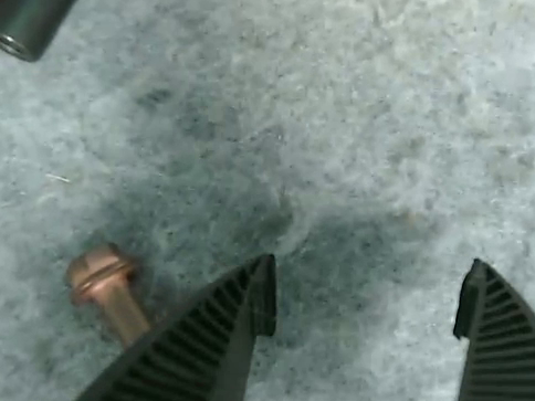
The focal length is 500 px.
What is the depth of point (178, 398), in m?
0.082
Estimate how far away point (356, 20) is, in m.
0.174
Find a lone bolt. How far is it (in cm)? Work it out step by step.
Pixel: (114, 293)
Edge pixels: (78, 258), (146, 317)
Size in pixels = sqrt((146 - 78)^2 + (317 - 258)^2) = 90 px
Real size: about 2.4 cm
Depth = focal length * real size / size in pixels = 500 * 2.4 / 90 = 13.3 cm
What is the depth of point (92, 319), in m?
0.144
